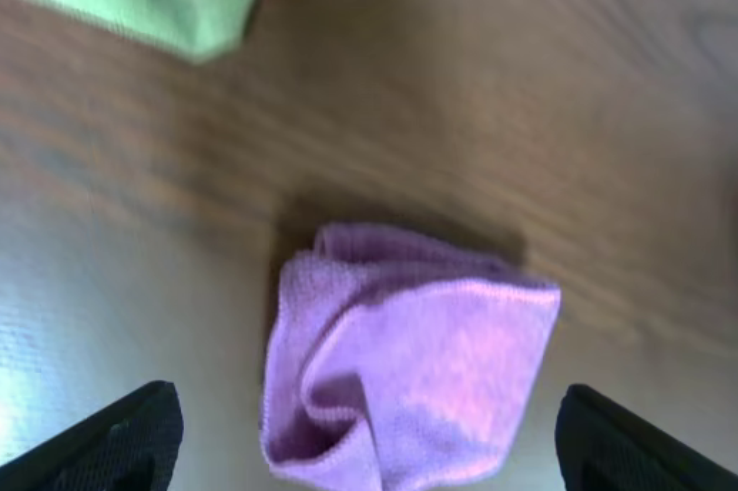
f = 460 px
Q1. Where does the cloth located at [415, 320] sit laterally compared with the fingertips (millimetres)? A rough figure will do.
A1. right by 24

Q2. Is the cloth located at [415, 320] beyond where the jaws end up after a 60 mm advance along their pointing direction?
A2. Yes.

